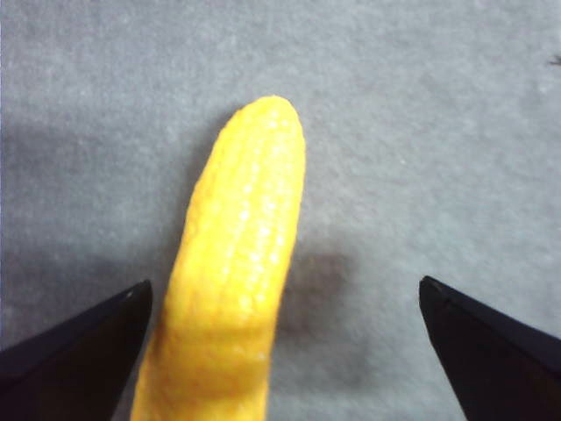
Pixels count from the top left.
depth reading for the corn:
127 mm.
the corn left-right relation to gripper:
Left.
